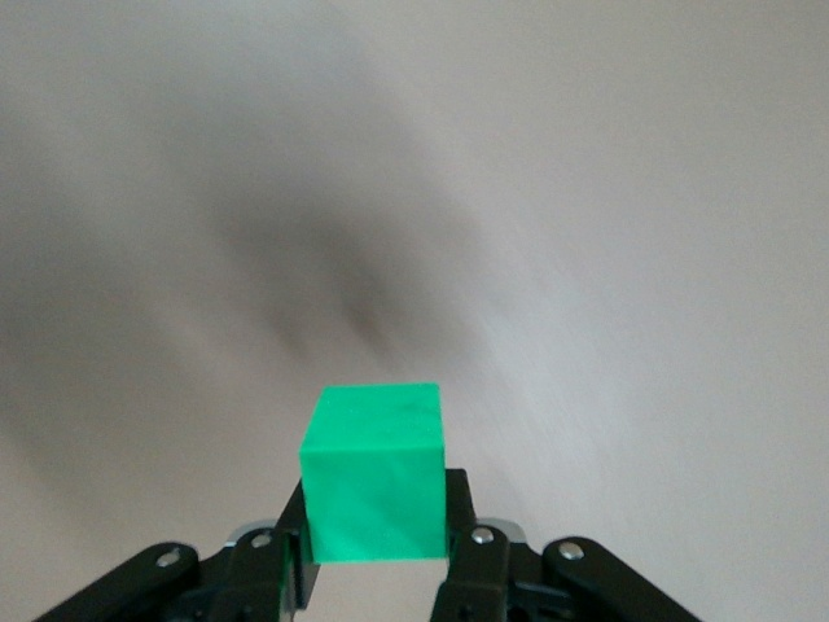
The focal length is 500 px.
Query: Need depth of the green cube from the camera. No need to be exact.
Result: 126 mm
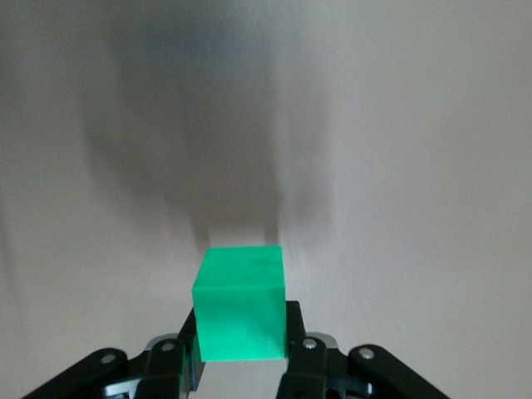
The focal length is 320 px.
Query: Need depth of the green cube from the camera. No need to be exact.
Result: 123 mm
